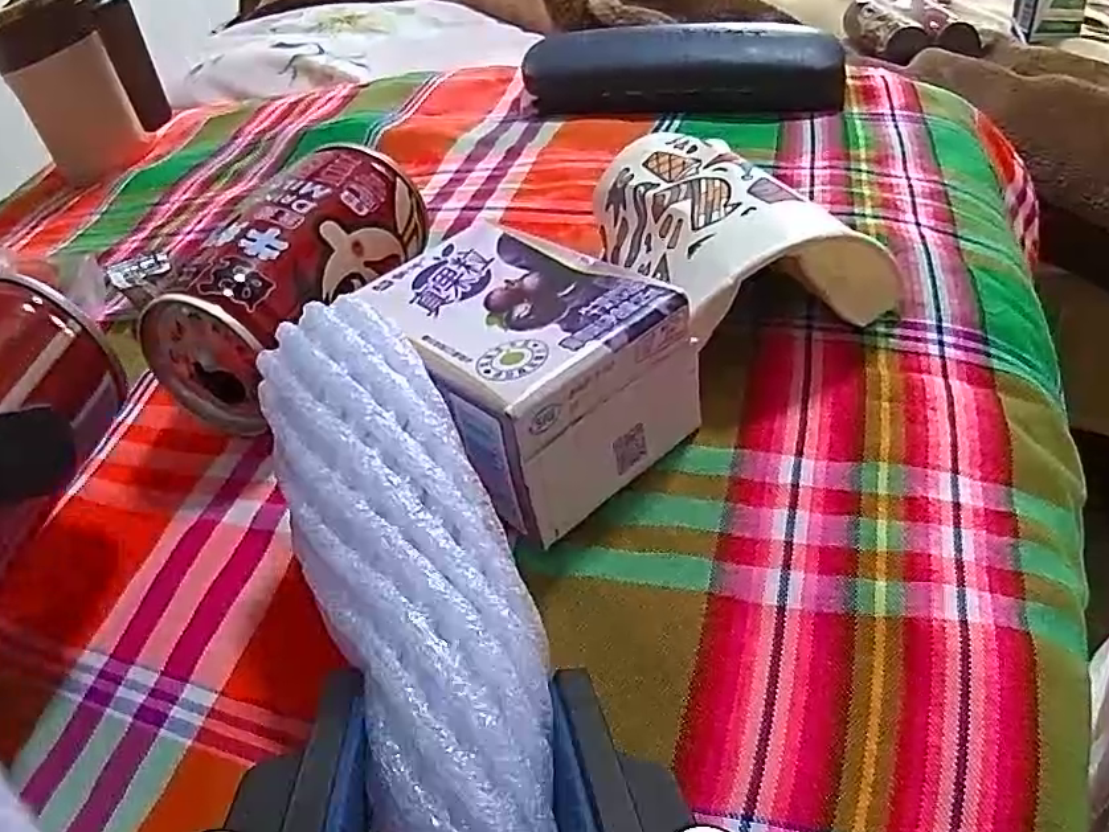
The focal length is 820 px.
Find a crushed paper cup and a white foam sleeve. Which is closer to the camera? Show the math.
Crushed paper cup: at (690, 212), depth ≈ 18.9 cm
White foam sleeve: at (402, 552), depth ≈ 11.8 cm
Comparison: 11.8 < 18.9
Answer: white foam sleeve
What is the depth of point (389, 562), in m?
0.118
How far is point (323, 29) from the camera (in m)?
0.708
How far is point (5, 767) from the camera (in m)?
0.161
